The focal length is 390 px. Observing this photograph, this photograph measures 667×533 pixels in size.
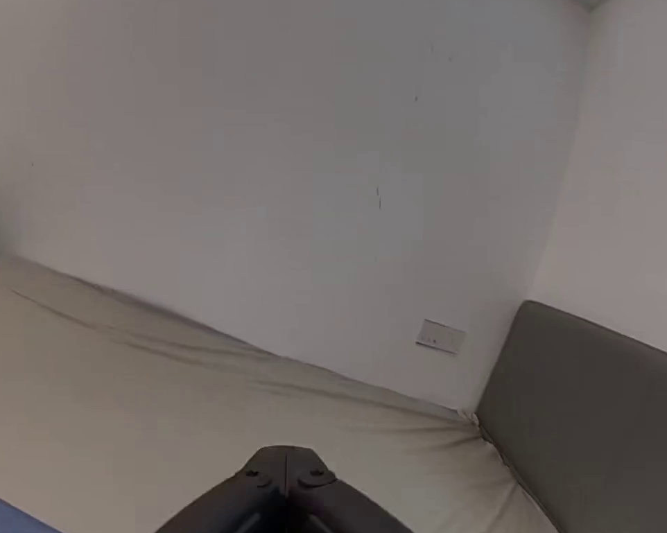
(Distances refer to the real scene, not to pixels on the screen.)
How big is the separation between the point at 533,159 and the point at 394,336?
87.1 cm

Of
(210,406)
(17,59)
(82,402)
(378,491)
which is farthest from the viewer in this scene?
(17,59)

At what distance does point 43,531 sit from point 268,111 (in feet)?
4.377

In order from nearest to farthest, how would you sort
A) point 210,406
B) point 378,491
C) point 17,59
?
1. point 378,491
2. point 210,406
3. point 17,59

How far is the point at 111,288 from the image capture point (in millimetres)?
1339

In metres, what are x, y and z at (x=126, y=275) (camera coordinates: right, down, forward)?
(-0.774, 0.029, 1.338)

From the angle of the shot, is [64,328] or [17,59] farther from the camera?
[17,59]

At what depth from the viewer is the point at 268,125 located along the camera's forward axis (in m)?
1.315

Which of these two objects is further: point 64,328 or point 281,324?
point 281,324

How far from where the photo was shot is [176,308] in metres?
1.361

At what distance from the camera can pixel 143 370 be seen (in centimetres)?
91.1

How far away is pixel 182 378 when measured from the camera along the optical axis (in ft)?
3.138

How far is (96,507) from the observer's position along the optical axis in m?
0.439

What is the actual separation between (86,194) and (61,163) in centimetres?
18.6

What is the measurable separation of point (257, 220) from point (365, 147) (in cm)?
45.7

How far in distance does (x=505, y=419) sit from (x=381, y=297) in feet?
2.019

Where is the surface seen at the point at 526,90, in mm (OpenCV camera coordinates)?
(773, -693, 1350)

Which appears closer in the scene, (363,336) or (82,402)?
(82,402)

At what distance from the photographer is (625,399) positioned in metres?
0.740

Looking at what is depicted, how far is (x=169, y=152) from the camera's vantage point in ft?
4.272

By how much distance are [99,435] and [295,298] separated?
862 mm

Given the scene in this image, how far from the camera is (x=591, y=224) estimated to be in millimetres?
1171

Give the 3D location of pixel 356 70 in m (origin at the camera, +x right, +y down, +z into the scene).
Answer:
(0.094, -0.706, 1.312)
